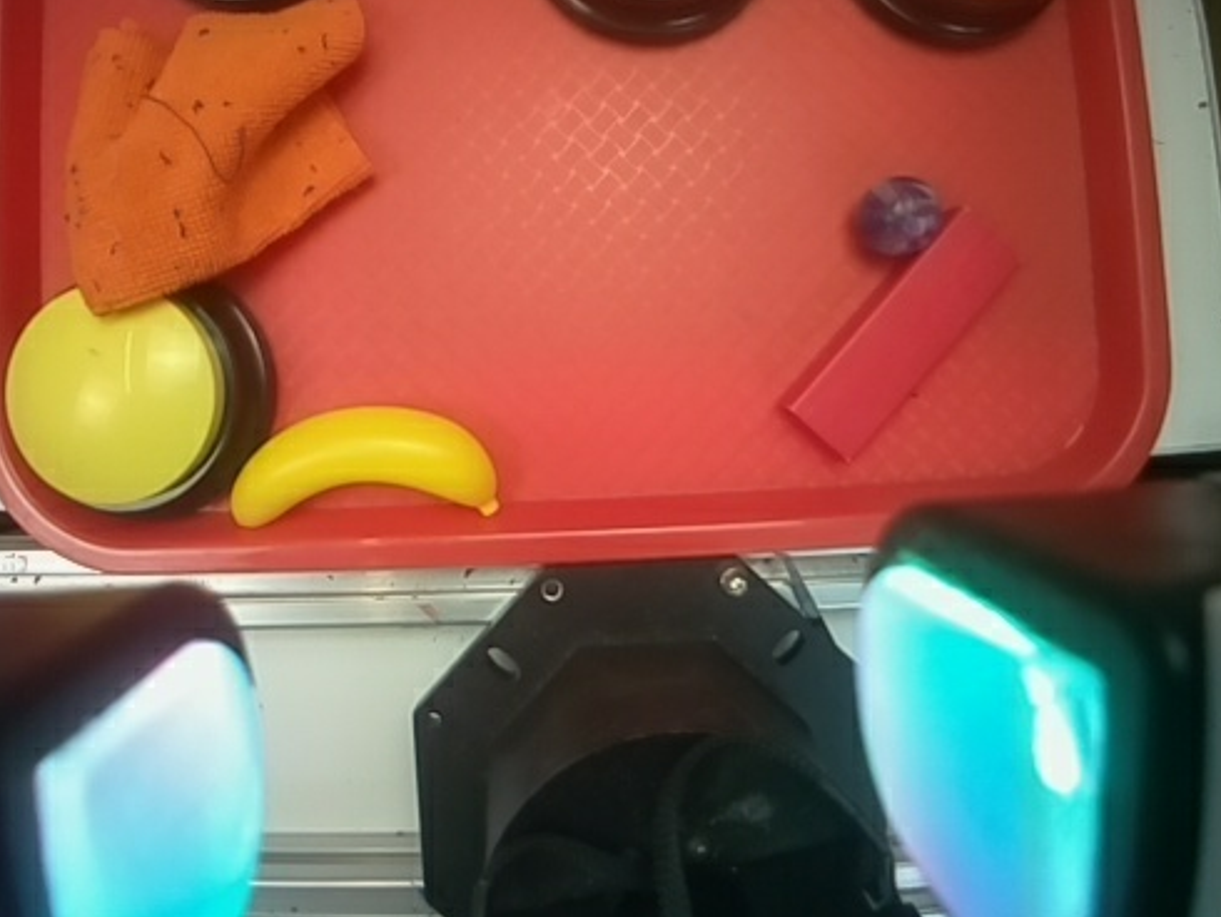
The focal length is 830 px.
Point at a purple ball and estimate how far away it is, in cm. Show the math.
Location: (898, 215)
Endpoints: (853, 218), (948, 218)
Size in pixels = 948 - 853 = 95 px
Real size ≈ 2.9 cm
Depth = focal length * real size / size in pixels = 830 * 2.9 / 95 = 25.3 cm
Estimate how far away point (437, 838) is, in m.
0.264
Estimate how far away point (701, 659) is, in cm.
25.3
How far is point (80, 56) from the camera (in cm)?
28.9
